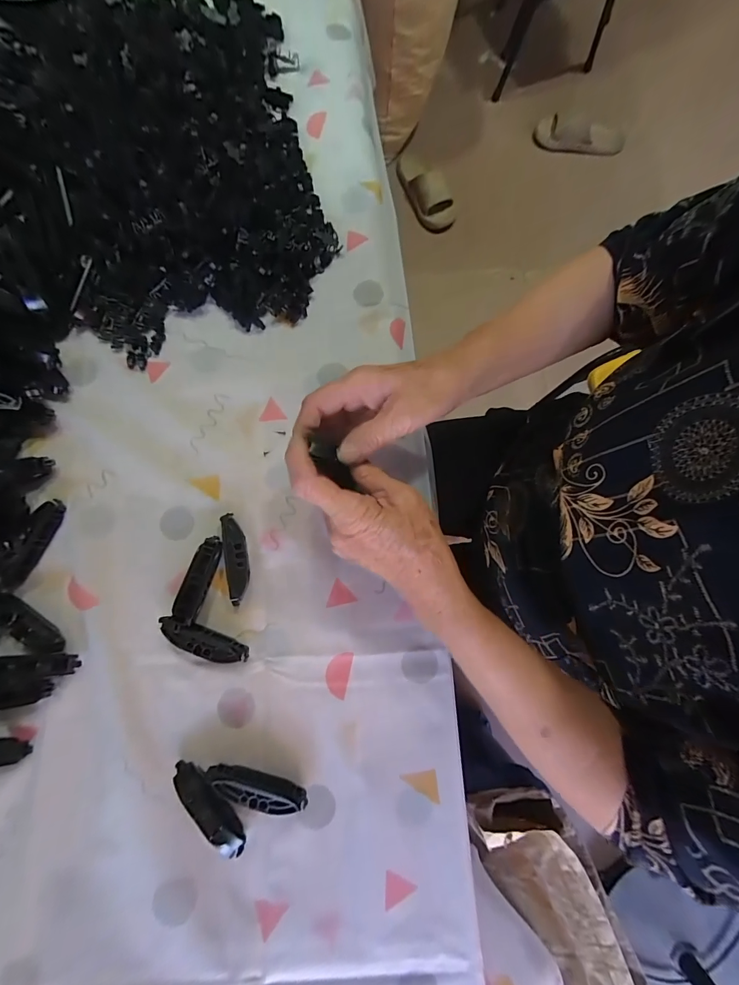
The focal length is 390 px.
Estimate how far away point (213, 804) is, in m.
0.303
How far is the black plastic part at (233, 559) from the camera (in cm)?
35.1
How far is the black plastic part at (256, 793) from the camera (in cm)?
31.7
